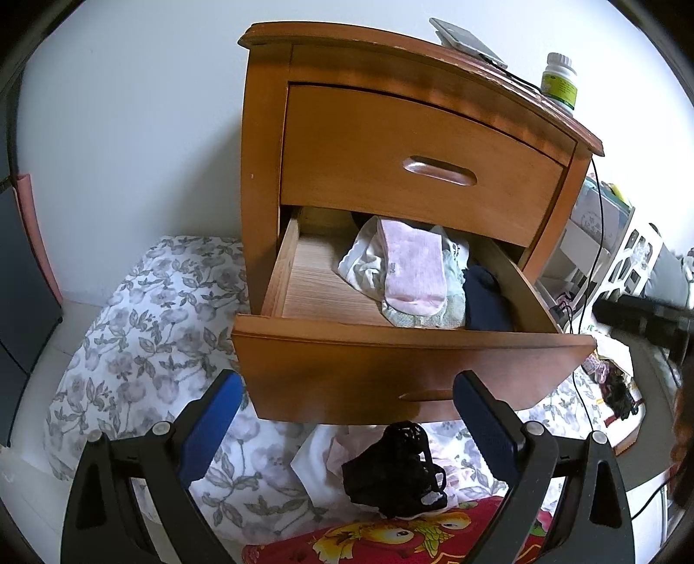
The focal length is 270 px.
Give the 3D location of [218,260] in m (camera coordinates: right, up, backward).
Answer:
(-0.334, 0.100, -0.638)

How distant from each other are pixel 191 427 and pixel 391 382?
166mm

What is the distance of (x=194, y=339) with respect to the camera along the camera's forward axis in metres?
0.452

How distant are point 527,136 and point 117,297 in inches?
34.00

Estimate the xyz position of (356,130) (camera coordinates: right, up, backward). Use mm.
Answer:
(11, 182, -249)

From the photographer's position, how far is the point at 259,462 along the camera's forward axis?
318 millimetres

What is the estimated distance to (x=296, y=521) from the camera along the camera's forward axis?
261 mm

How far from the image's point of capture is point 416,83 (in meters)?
0.206

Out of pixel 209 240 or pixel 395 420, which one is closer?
pixel 395 420

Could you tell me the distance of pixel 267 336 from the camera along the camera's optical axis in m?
0.166

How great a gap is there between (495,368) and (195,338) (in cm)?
49.3

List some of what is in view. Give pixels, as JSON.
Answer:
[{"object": "phone", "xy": [469, 41]}, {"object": "white bottle", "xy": [559, 85]}]

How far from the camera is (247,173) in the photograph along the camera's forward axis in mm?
269

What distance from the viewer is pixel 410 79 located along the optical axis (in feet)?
0.667

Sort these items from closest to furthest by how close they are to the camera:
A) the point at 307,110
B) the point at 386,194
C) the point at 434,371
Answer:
the point at 434,371
the point at 307,110
the point at 386,194

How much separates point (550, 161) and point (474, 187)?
0.439 ft

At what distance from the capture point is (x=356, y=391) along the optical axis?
21.6 centimetres

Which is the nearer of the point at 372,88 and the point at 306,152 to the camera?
the point at 372,88
